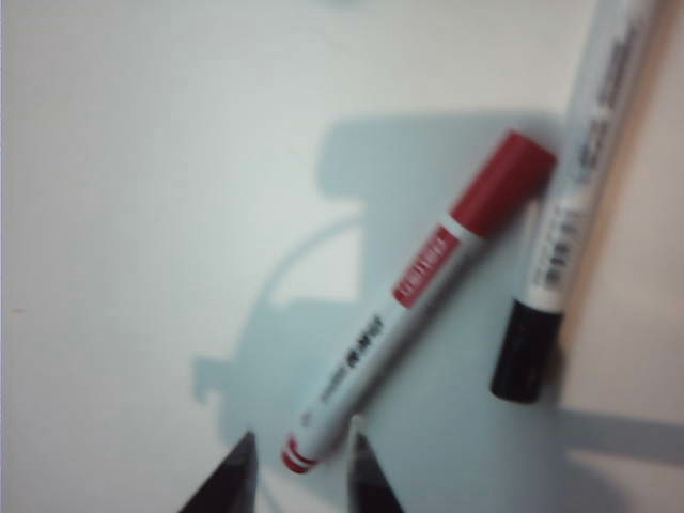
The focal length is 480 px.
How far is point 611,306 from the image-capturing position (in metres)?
0.148

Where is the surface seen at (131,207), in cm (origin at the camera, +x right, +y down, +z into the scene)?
(-9.5, -2.2, 21.2)

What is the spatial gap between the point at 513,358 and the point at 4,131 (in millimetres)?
250

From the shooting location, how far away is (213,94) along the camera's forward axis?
0.190 m

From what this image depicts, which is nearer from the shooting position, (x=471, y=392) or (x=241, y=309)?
(x=471, y=392)

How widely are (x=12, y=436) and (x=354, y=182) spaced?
24.2 cm

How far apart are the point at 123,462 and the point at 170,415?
0.043 m

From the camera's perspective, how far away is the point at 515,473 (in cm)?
16.7

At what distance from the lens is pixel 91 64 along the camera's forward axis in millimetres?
210

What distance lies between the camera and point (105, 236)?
0.719ft

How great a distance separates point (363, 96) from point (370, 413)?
0.380 ft

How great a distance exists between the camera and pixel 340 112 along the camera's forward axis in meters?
0.172

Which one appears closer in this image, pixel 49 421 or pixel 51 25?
pixel 51 25

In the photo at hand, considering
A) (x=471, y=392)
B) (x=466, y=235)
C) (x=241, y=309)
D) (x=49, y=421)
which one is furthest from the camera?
(x=49, y=421)

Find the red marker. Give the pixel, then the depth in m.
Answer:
(422, 294), 0.155 m

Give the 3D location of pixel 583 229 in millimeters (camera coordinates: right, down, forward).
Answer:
(65, -8, 137)

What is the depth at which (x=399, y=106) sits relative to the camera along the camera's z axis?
16.5 cm

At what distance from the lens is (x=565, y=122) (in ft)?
0.480
